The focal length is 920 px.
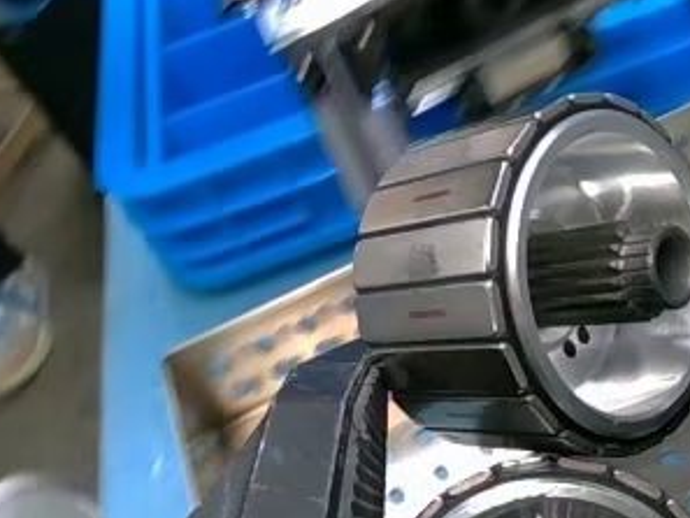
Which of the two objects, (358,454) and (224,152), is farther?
(224,152)

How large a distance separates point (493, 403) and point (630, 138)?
30 millimetres

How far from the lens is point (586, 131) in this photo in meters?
0.088

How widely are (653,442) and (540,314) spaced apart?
18mm

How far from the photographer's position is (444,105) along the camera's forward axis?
7.63 inches

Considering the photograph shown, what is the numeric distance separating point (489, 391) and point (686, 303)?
0.066 feet

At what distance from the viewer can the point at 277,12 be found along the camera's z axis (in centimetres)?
16.9

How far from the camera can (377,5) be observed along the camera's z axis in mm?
165

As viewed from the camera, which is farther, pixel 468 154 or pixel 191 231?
pixel 191 231

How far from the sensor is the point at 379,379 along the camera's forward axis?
92mm

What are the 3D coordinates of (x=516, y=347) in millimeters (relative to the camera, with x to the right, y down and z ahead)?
(15, 8, 80)

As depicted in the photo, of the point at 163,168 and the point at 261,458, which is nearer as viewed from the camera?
the point at 261,458

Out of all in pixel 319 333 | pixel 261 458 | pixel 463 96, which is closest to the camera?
pixel 261 458

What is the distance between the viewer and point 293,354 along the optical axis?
0.923ft

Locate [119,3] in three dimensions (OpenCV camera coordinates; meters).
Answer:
(-0.090, -0.103, 0.385)

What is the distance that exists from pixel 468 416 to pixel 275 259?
0.232 meters

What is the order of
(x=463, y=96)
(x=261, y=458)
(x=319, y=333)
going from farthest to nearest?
(x=319, y=333) > (x=463, y=96) > (x=261, y=458)

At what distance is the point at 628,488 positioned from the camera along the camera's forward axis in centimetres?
8.2

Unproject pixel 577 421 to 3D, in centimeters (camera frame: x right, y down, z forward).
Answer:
(2.2, 1.5, 8.3)

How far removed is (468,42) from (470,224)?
0.108 m

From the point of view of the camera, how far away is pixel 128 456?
0.306 meters

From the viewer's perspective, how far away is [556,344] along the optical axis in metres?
0.090

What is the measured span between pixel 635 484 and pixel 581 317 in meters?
0.016
